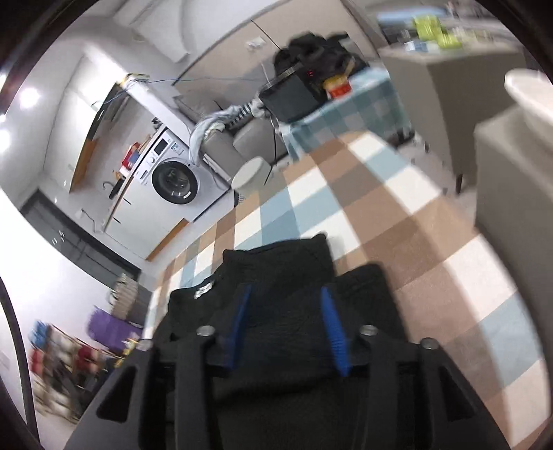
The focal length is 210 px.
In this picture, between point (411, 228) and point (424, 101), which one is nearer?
point (411, 228)

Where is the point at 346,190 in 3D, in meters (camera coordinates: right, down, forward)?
(0.090, -0.067, 0.292)

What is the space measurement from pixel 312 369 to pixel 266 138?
5.457 ft

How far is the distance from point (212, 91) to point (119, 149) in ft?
4.929

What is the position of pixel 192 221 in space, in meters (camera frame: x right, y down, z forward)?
(-1.157, -0.199, 2.475)

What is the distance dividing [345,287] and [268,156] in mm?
1625

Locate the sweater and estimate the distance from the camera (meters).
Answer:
[287,277], 0.261 meters

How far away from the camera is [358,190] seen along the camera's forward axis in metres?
0.276

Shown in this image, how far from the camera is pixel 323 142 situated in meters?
0.828

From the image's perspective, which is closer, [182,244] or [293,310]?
[293,310]

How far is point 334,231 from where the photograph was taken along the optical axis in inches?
10.47

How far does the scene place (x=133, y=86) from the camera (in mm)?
1246

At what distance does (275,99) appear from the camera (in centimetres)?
76.8

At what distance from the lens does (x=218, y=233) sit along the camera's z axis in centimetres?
48.6

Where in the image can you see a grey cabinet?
(511, 166)

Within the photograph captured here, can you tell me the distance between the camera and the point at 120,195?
2081mm

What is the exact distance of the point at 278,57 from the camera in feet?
4.758

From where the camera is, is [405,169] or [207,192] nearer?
[405,169]

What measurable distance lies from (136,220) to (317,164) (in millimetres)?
2916
